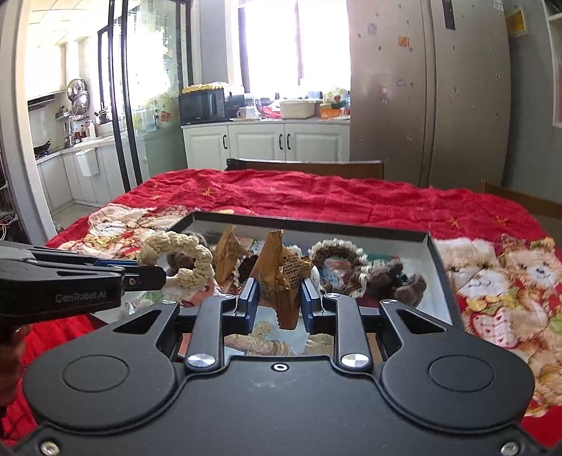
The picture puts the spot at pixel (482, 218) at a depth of 36.8cm.
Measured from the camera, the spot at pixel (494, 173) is 104.7cm away.
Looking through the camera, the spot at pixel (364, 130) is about 124.0cm away.
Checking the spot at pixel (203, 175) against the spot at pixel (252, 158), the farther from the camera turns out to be the spot at pixel (252, 158).
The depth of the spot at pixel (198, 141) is 199.8cm.
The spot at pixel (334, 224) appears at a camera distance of 31.3cm.
